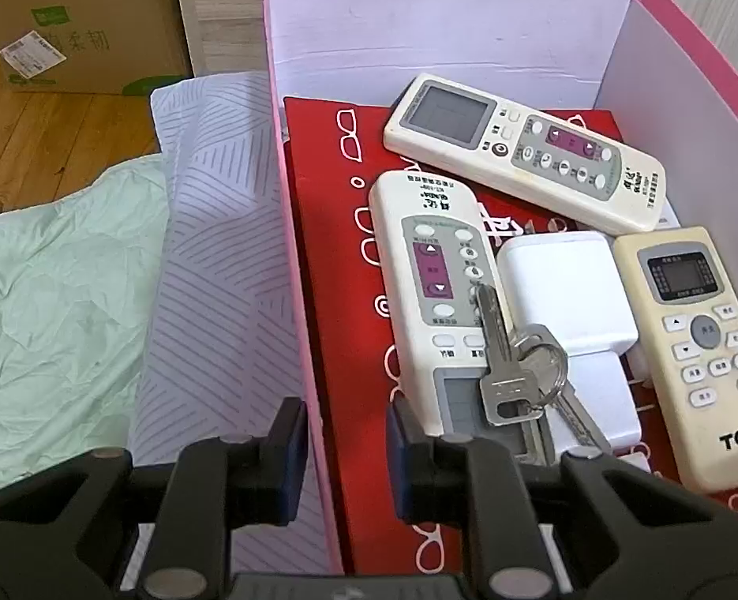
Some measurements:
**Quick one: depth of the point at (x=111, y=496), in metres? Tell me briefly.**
The depth of the point at (x=111, y=496) is 0.078 metres.

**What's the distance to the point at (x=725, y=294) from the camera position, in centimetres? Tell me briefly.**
From the lens, the point at (x=725, y=294) is about 24.2 centimetres away.

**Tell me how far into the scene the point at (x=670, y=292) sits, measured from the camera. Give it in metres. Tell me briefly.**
The z-distance from the camera to the point at (x=670, y=292) is 0.242 metres.

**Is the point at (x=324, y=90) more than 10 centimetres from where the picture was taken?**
yes

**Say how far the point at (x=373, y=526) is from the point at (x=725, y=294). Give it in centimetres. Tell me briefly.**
The Euclidean distance from the point at (x=373, y=526) to the point at (x=725, y=294) measures 19.0 centimetres.

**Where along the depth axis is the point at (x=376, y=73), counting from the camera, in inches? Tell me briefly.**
The distance between the lens and the point at (x=376, y=73) is 11.8 inches.

